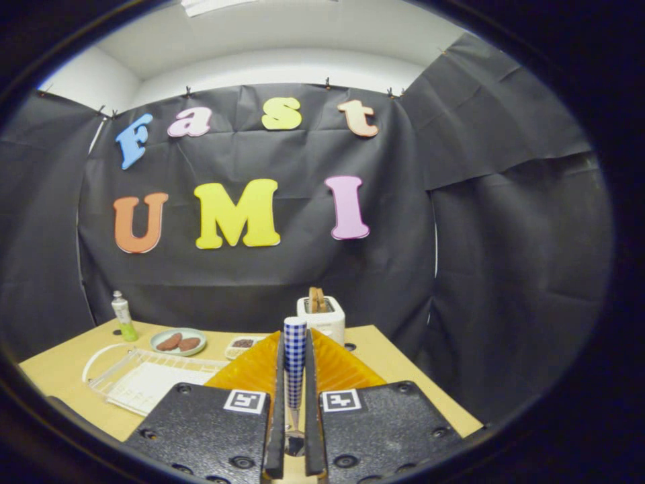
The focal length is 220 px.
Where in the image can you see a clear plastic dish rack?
(142,380)

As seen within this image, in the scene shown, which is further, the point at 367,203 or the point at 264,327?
the point at 367,203

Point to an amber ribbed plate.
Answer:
[253,371]

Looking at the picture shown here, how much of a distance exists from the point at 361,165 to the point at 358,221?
0.305 meters

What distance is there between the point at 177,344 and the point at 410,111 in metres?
1.645

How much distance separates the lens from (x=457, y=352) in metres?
0.667

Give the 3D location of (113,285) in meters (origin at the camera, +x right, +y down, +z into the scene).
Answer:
(-1.001, 0.237, 0.649)

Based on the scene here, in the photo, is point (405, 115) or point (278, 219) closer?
point (278, 219)

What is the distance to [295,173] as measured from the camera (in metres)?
0.879

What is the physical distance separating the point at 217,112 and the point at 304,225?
31.42 inches

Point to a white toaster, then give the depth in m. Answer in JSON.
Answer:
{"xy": [322, 316], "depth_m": 0.532}

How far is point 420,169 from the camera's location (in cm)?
97.0

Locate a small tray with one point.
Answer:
(243,345)

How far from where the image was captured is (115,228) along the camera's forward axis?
25.83 inches

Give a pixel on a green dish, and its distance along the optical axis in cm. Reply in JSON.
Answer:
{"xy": [178, 341], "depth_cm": 52.9}

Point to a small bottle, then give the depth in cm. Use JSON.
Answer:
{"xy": [123, 316], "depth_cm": 44.2}

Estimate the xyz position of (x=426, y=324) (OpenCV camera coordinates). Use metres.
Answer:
(0.541, 0.466, 0.934)

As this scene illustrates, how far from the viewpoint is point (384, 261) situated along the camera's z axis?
95.2 cm

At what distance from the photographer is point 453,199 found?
802mm

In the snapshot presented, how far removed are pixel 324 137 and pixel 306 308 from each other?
84.2cm

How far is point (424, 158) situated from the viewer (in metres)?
0.944

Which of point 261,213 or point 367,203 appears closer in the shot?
point 261,213

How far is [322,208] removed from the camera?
2.919ft
